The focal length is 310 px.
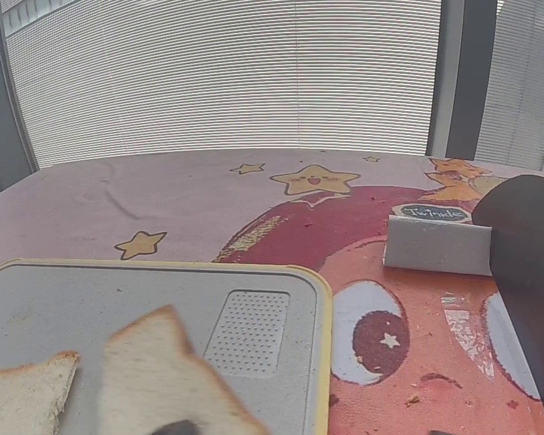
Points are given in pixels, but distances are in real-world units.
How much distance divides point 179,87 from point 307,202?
0.752m

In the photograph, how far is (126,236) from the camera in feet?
0.758

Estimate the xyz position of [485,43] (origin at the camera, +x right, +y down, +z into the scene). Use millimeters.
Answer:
(385, -351, 484)

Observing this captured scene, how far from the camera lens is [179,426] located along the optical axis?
8.2cm

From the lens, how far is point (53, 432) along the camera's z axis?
8.4 cm

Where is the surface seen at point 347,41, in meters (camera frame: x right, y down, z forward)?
(0.165, -0.421, 0.693)

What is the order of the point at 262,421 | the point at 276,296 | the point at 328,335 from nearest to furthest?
the point at 262,421 < the point at 328,335 < the point at 276,296

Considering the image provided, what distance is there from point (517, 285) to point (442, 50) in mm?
702

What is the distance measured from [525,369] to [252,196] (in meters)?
0.233

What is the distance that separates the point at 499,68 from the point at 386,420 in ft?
2.717

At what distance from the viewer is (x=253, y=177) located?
0.321 m

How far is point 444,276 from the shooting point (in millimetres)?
156

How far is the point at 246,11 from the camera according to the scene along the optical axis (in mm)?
721

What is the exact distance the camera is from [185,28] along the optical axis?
0.776m

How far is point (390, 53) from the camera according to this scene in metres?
0.677

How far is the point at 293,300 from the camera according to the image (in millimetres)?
146

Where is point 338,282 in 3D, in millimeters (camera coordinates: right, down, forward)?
(35, 34, 160)

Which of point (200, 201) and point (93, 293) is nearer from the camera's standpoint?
point (93, 293)

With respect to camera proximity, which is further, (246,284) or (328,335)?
(246,284)

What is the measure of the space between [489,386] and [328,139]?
0.772 m

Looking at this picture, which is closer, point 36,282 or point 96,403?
point 96,403

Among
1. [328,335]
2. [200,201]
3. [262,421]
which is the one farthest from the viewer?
[200,201]

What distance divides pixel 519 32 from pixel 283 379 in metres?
0.867
